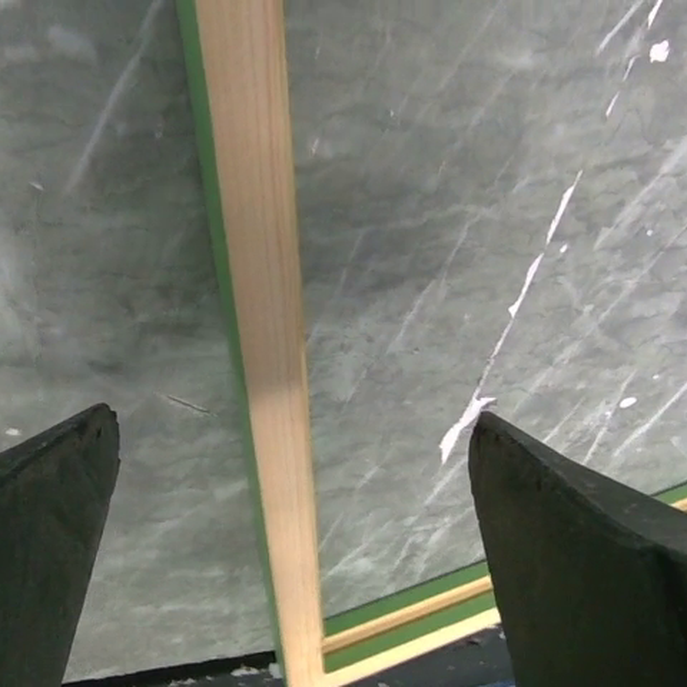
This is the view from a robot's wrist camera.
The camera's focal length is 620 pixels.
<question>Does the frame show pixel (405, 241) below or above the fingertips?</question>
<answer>above</answer>
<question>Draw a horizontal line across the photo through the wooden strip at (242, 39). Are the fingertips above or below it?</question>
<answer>below</answer>
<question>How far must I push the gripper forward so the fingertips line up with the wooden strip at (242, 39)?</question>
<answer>approx. 4.7 cm</answer>
